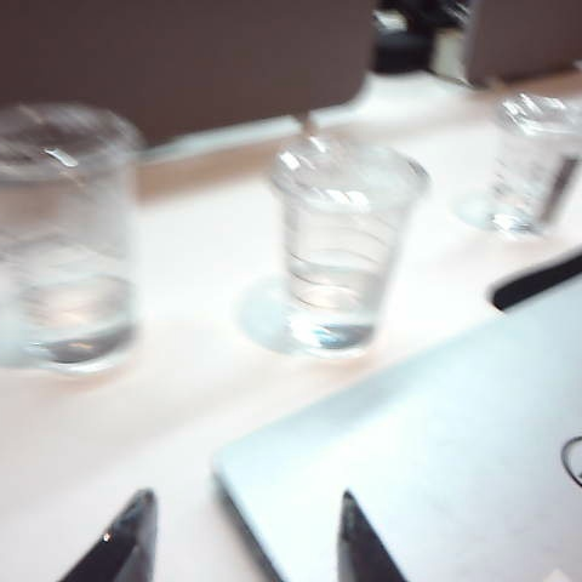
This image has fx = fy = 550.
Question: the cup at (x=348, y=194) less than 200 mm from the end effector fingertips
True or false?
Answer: false

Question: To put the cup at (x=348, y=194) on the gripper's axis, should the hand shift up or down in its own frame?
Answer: down

